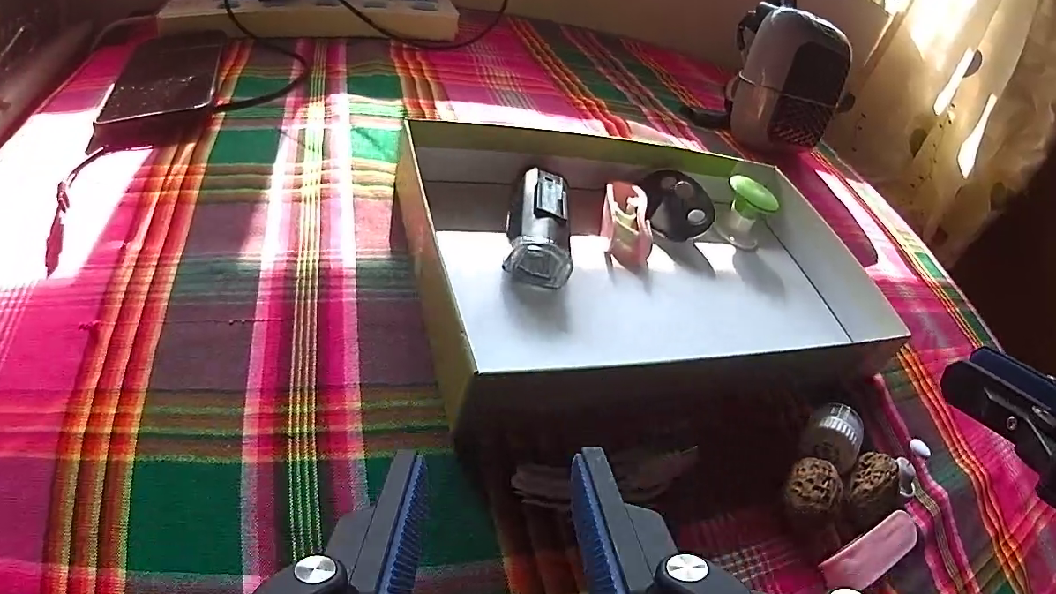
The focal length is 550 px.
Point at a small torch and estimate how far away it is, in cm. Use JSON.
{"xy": [539, 233], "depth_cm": 22.3}
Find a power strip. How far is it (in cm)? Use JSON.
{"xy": [311, 11], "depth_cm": 36.7}
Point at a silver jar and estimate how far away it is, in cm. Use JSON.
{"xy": [832, 430], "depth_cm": 18.6}
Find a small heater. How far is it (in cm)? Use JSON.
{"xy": [792, 81], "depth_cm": 36.5}
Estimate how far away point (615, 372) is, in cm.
16.5
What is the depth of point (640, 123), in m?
0.394
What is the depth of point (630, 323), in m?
0.231
